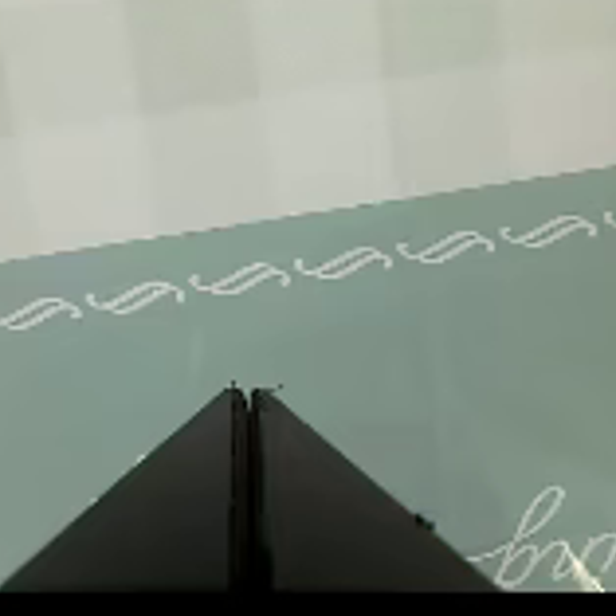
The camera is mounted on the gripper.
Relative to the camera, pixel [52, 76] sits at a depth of 29.3 cm.
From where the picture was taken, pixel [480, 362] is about 33.0 cm away.
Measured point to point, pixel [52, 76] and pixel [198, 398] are 11.6 cm apart.
